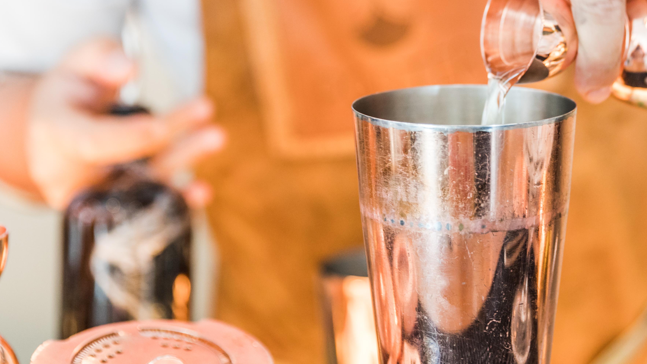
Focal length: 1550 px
is the dark glass bottle closer than 1.5 metres to the camera
1: No 2: Yes
2
please estimate depth for the surface at <437, 53>
1: 1.02 metres 2: 0.24 metres 3: 0.12 metres 4: 0.49 metres
1
Let me know the depth of the surface at <358, 54>.
1: 1.47 metres 2: 0.70 metres 3: 1.02 metres
3
the depth at the surface at <537, 249>?
1: 0.26 metres 2: 0.12 metres 3: 0.06 metres 4: 0.56 metres
4
If I'm looking through this camera, how far away is the surface at <399, 145>?
1: 0.54 metres 2: 0.26 metres
1
